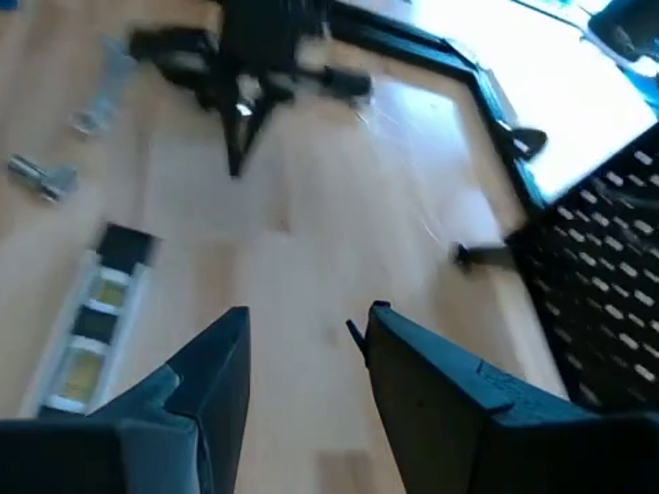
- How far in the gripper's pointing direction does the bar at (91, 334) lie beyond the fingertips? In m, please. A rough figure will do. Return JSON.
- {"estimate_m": 0.15}
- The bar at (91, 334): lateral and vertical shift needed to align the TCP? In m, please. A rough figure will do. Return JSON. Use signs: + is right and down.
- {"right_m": -0.12, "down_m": 0.09}
